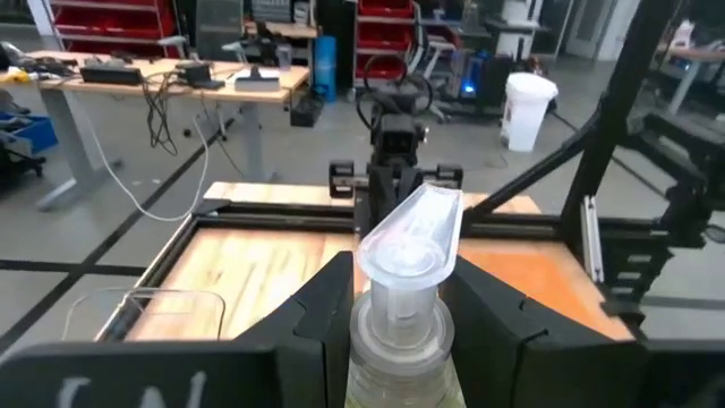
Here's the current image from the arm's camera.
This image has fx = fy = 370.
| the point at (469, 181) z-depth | 2.81 m |
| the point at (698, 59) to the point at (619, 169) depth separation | 1.10 m |
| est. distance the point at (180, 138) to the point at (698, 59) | 5.70 m |
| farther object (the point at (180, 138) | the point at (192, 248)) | the point at (180, 138) |
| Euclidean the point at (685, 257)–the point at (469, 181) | 1.37 m |
